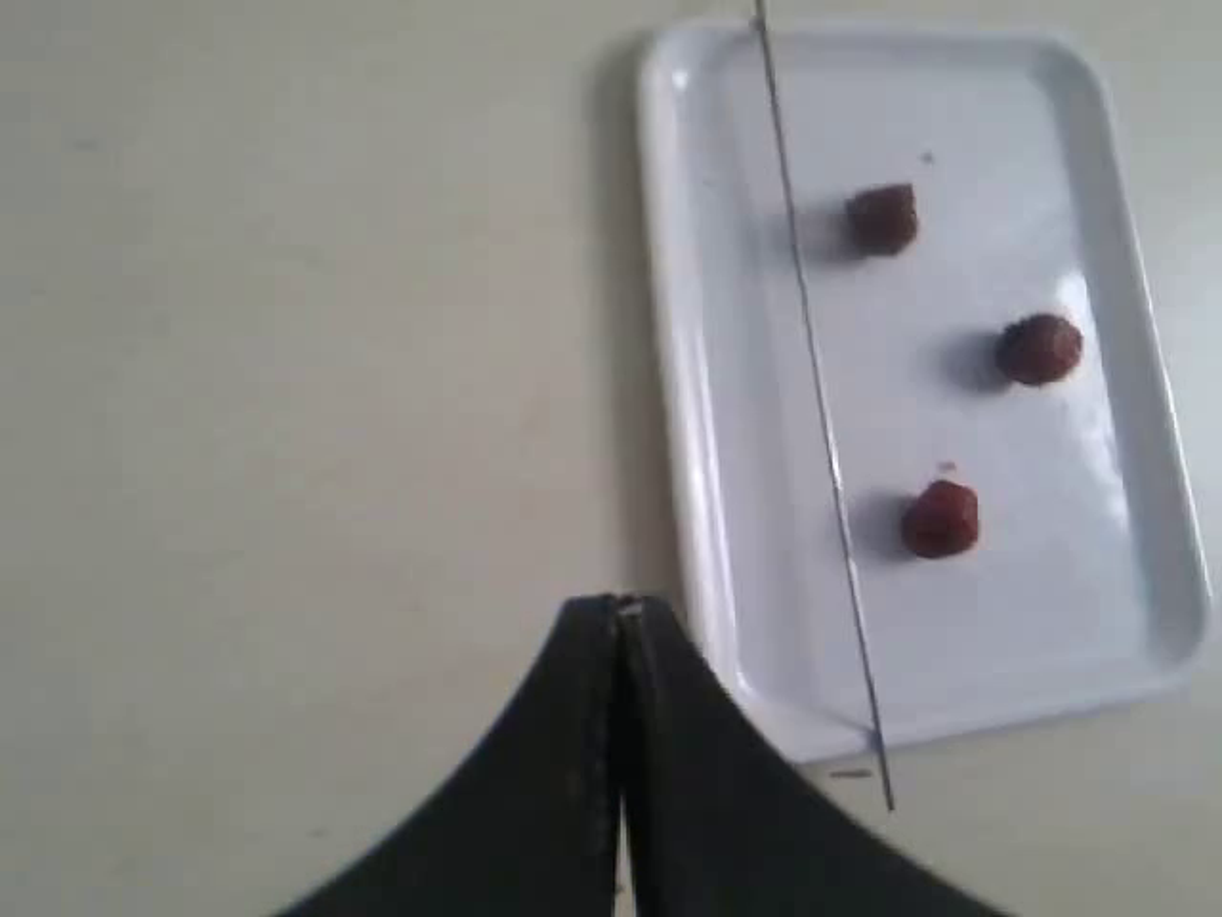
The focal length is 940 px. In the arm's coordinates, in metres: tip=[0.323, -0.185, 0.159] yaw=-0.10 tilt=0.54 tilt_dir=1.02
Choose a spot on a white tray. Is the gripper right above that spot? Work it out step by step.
White tray: at (1075, 610)
Going straight down, the gripper lands at: (467, 588)
Error right in the picture ≈ 0.211 m
Error up in the picture ≈ -0.010 m
Picture right, in the arm's axes = (cos(yaw), sin(yaw)) = (cos(-0.10), sin(-0.10)) = (0.995, -0.100)
Picture up, in the arm's axes = (-sin(yaw), cos(yaw)) = (0.100, 0.995)
Move = error right × picture right + error up × picture up = 0.211 × (0.995, -0.100) + (-0.010) × (0.100, 0.995) = (0.209, -0.031) m
Goal = tip + move = (0.323, -0.185) + (0.209, -0.031) = (0.532, -0.216) m
Length of the move = √(0.209² + (-0.031)²) = 0.211 m
Lined up (within 0.02 m)? 0.211 ≥ 0.02, so no
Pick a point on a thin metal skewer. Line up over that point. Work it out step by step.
Thin metal skewer: at (770, 71)
Going straight down, the gripper lands at: (467, 588)
Error right in the picture ≈ 0.109 m
Error up in the picture ≈ 0.185 m
Picture right, in the arm's axes = (cos(yaw), sin(yaw)) = (cos(-0.10), sin(-0.10)) = (0.995, -0.100)
Picture up, in the arm's axes = (-sin(yaw), cos(yaw)) = (0.100, 0.995)
Move = error right × picture right + error up × picture up = 0.109 × (0.995, -0.100) + 0.185 × (0.100, 0.995) = (0.127, 0.173) m
Goal = tip + move = (0.323, -0.185) + (0.127, 0.173) = (0.450, -0.012) m
Length of the move = √(0.127² + 0.173²) = 0.215 m
Lined up before the move (within 0.02 m)? 0.215 ≥ 0.02, so no
